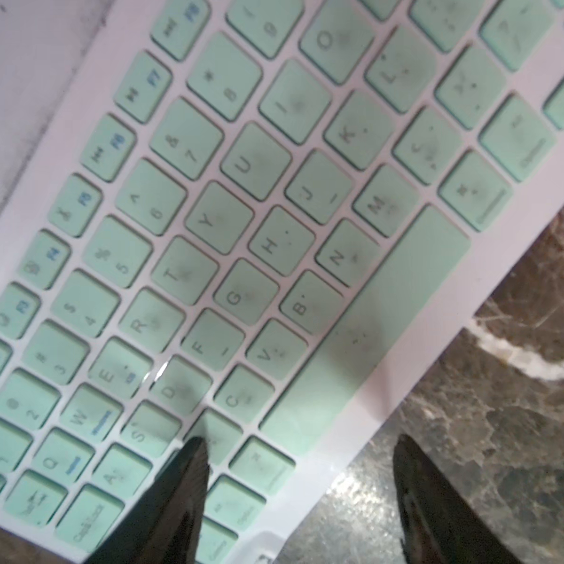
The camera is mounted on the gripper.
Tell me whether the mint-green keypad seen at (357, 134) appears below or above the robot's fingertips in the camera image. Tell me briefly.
The mint-green keypad seen at (357, 134) appears above the robot's fingertips in the camera image.
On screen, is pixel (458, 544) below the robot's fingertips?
Yes.
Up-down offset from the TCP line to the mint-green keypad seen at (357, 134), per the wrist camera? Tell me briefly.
Target offset 8.1 cm up.
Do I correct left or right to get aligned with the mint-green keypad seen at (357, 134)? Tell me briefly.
For the mint-green keypad seen at (357, 134), it's right.
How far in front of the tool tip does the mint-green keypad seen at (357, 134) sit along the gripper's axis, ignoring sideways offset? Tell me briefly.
About 3.2 cm, forward only.
